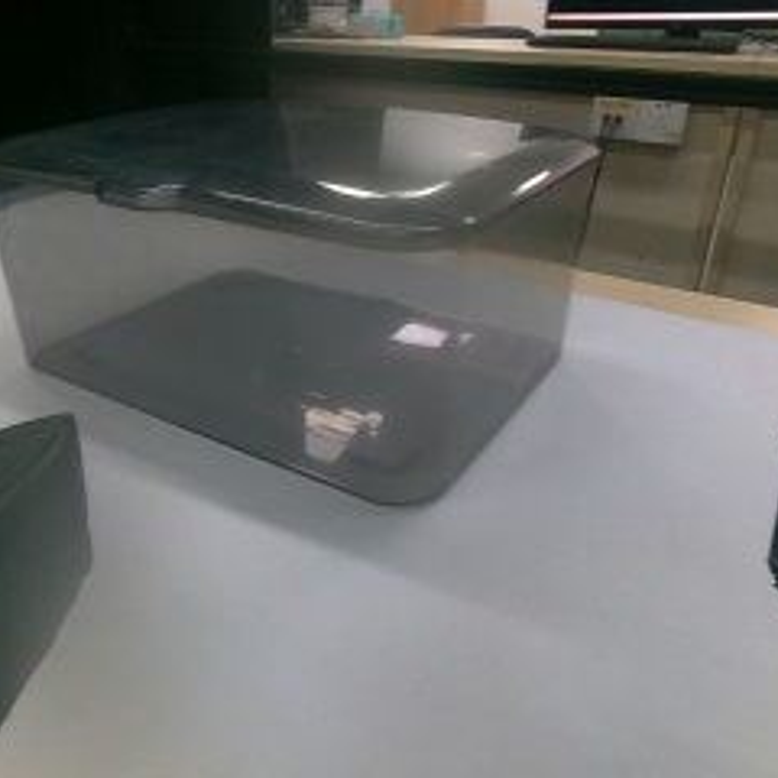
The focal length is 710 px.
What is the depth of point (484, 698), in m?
0.181
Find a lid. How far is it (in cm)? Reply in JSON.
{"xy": [377, 176], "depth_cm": 23.4}
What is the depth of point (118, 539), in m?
0.234
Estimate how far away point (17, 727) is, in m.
0.174
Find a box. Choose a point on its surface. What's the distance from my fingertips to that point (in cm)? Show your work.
Where the fingertips would meet: at (420, 428), depth: about 11.2 cm
Box: at (286, 264), depth: about 22.3 cm
Ahead = object depth - fingertip depth = 22.3 - 11.2 = 11.1 cm
Right of the fingertips: about -3.3 cm
Down from the fingertips: about -4.5 cm
Distance = sqrt(ahead^2 + right^2 + down^2) = sqrt(11.1^2 + (-3.3)^2 + (-4.5)^2) = 12.4 cm
